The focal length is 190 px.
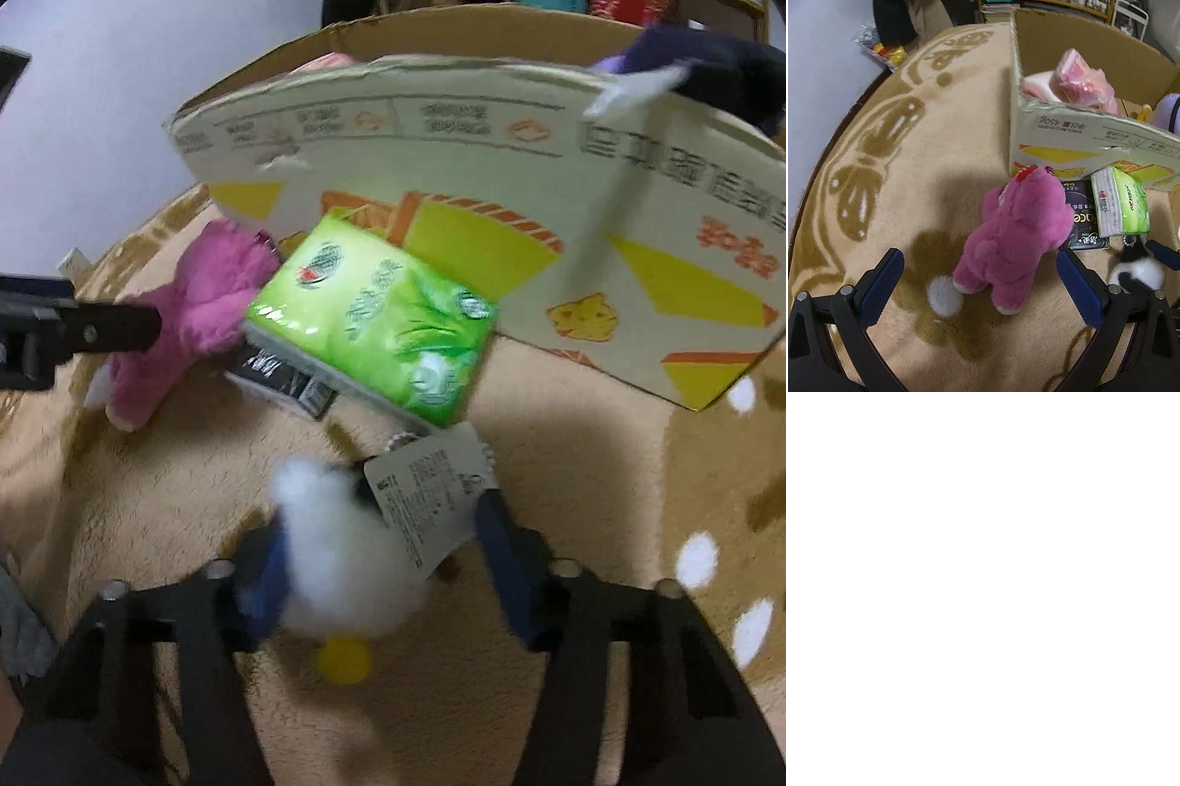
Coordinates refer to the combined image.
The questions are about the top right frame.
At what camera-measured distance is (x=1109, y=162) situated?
4.54 inches

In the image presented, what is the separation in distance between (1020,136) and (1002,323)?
0.148m

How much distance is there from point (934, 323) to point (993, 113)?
0.225 metres

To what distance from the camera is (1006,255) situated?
0.116 m

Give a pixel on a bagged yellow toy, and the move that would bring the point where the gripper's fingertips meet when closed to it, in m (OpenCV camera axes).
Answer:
(887, 51), offset (-0.503, -0.800, 0.526)

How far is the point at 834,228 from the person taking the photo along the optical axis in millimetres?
185

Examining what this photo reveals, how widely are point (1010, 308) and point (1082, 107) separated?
13.5 cm

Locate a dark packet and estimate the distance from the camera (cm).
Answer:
(1082, 223), 14.2 cm

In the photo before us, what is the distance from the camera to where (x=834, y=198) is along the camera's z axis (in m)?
0.193

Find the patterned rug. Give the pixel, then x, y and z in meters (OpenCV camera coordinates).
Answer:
(893, 150), at (-0.109, -0.054, 0.200)

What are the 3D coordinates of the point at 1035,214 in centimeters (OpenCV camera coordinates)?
(3.5, 1.3, 12.3)

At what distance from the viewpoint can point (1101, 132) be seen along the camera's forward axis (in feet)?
0.269

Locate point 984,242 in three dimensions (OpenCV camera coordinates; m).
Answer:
(0.001, 0.030, 0.119)

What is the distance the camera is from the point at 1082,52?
14.1 cm

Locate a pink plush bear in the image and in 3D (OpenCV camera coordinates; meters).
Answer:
[1013,238], at (0.020, 0.028, 0.120)

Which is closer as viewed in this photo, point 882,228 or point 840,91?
point 882,228

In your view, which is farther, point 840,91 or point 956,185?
point 840,91

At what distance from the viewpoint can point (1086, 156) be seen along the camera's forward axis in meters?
0.114

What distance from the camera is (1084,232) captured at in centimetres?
14.0

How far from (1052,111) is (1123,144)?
0.057 metres

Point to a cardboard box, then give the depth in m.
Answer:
[1104,142], 0.091 m

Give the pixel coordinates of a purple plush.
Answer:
(1179, 115)

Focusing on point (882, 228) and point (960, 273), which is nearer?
point (960, 273)
